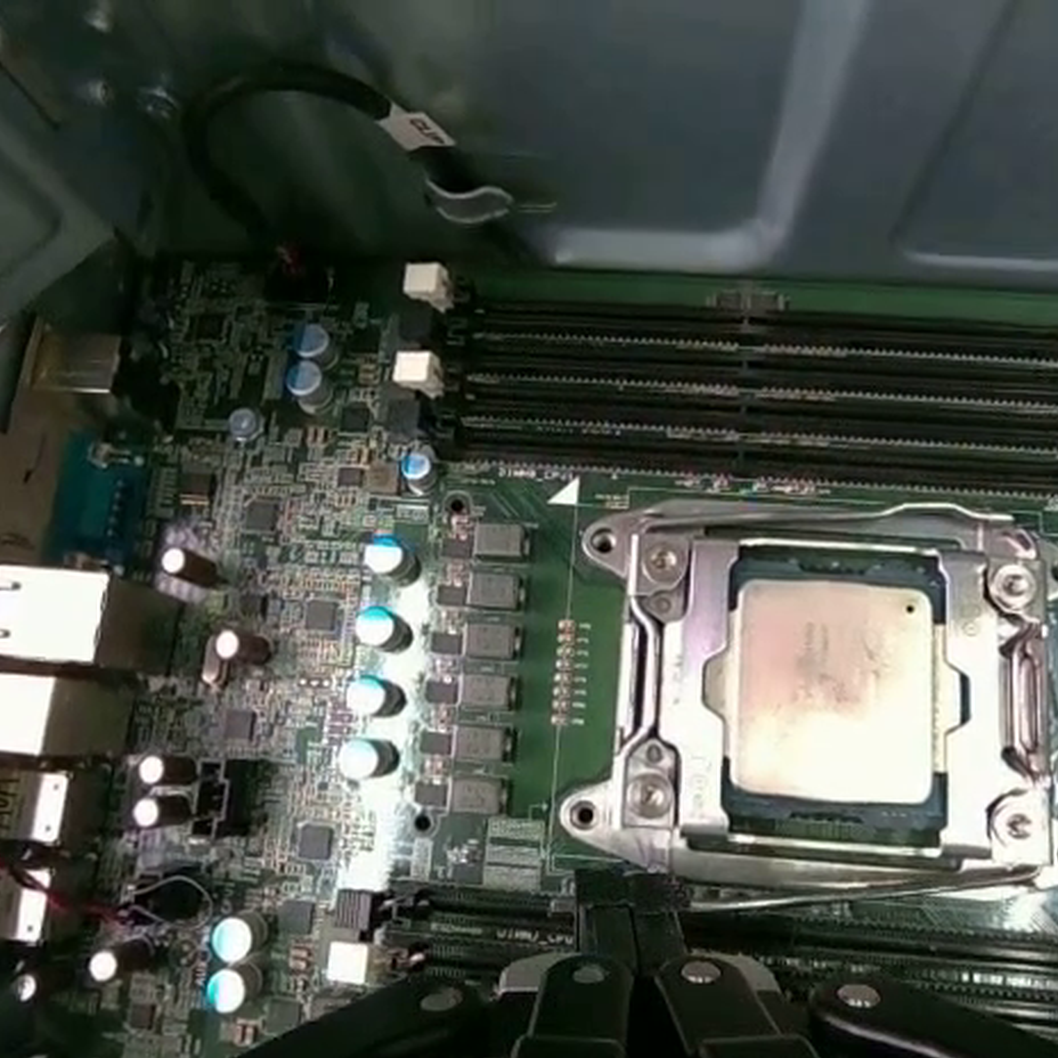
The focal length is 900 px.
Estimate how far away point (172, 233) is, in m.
0.203
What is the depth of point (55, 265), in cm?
15.6
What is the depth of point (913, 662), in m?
0.174
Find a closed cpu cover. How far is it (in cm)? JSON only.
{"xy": [842, 541], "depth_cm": 18.3}
